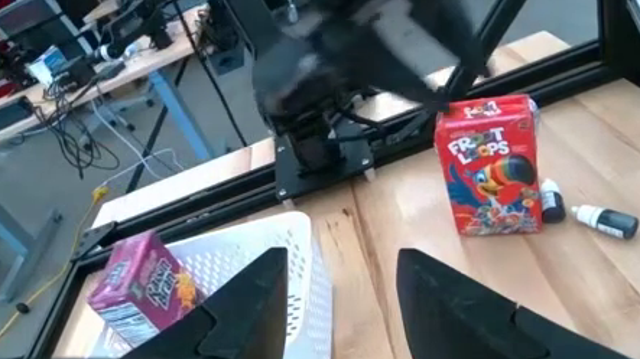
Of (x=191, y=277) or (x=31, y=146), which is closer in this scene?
(x=191, y=277)

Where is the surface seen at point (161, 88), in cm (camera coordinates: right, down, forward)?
(-74.1, -42.2, 215.7)

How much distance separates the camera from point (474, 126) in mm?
373

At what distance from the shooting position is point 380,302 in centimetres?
42.0

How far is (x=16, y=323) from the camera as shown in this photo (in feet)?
7.07

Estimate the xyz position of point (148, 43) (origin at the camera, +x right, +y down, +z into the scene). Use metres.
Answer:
(-0.737, -0.580, 1.985)

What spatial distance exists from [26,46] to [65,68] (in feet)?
6.64

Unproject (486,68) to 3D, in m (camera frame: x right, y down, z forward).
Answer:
(0.100, -0.067, 0.289)

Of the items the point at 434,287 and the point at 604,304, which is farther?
the point at 604,304

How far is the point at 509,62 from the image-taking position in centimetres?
66.2

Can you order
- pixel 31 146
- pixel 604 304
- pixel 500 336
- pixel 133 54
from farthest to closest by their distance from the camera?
pixel 31 146 > pixel 133 54 > pixel 604 304 > pixel 500 336

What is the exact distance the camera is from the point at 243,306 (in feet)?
0.24

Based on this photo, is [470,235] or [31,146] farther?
[31,146]

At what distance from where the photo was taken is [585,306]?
35.0 centimetres

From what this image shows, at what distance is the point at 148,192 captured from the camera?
29.46 inches

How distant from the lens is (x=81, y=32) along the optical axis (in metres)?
3.62

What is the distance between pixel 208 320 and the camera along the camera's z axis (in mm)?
69

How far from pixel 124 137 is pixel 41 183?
81.0cm

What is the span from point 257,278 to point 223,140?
105.97 inches

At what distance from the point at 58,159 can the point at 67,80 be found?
2.13 m

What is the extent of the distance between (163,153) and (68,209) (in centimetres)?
71.7

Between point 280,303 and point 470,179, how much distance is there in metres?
0.34

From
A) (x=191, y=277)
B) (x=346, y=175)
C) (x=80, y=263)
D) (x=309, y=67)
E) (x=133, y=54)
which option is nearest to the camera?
(x=309, y=67)
